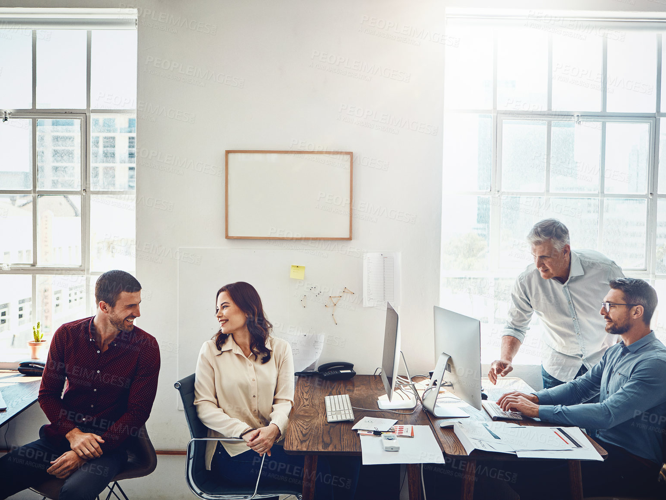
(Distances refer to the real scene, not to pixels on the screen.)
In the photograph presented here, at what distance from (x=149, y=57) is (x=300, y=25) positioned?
1001 mm

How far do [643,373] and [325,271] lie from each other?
1.72 meters

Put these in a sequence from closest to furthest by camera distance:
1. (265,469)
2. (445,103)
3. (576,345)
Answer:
1. (265,469)
2. (576,345)
3. (445,103)

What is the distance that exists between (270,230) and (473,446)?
1700 millimetres

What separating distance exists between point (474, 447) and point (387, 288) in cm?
123

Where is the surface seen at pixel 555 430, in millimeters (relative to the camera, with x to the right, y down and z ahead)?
(984, 800, 1966)

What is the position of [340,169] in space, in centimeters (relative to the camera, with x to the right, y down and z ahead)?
(5, -52, 284)

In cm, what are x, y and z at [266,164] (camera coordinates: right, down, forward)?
(-44, -56, 282)

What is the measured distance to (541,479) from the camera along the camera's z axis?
2151 millimetres

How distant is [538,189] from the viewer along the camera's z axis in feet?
10.2

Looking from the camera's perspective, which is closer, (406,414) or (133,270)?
(406,414)

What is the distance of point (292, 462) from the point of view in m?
2.05

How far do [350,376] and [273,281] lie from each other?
2.53 feet

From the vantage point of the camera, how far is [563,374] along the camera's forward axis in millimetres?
2634

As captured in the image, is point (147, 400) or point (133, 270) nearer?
point (147, 400)

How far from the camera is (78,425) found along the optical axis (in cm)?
214

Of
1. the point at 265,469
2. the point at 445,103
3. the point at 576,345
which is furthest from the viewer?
the point at 445,103

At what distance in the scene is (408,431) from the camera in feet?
6.32

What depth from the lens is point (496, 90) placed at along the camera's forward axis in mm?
3099

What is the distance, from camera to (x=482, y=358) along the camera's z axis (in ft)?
9.89

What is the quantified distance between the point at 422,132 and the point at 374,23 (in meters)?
0.77

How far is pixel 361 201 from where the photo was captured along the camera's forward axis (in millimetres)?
2867

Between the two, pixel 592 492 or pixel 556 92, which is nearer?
pixel 592 492
